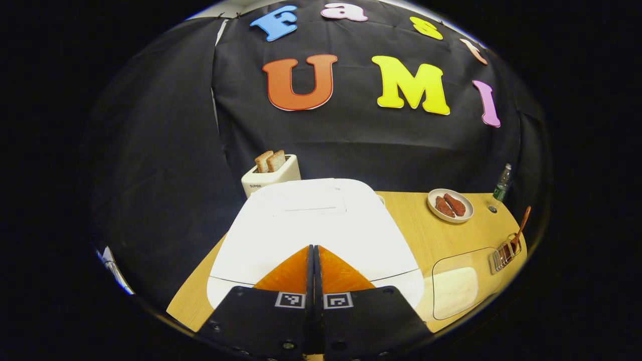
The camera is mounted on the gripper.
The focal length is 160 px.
From the viewpoint of this photo, pixel [324, 261] is 11.9cm away.
From the viewpoint of this photo, pixel [409, 101] is 47.4cm away.
In camera coordinates, pixel [215, 99] has a depth of 50.3cm.
The depth of pixel [358, 65] minus the depth of pixel [420, 231] comes out to 8.2cm.
The distance separating pixel [391, 141] and pixel [215, 99] is roughly 78.5cm.
The camera is separated from pixel [426, 119] by 49.2cm.
